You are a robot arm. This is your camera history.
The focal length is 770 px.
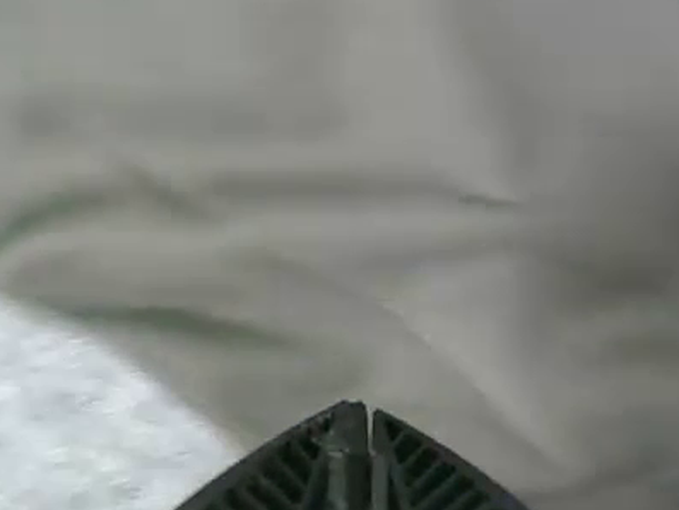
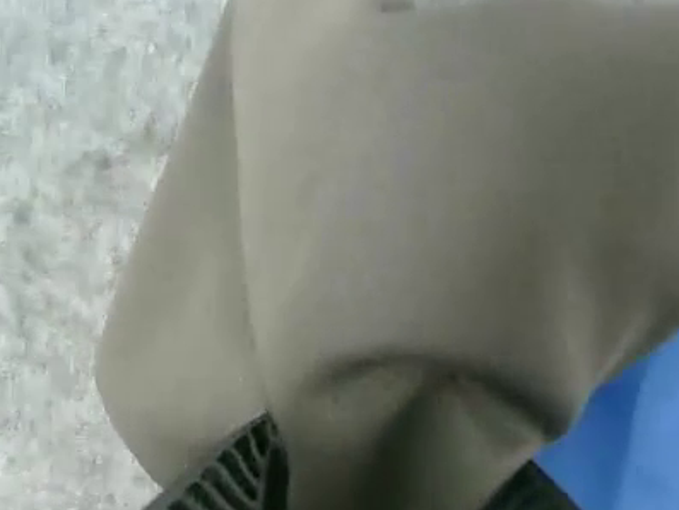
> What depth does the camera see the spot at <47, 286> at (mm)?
267 mm.
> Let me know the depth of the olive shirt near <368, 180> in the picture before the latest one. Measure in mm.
181 mm.
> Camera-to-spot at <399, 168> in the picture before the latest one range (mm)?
179 mm.
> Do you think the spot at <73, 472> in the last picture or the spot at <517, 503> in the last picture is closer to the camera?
The spot at <517, 503> in the last picture.
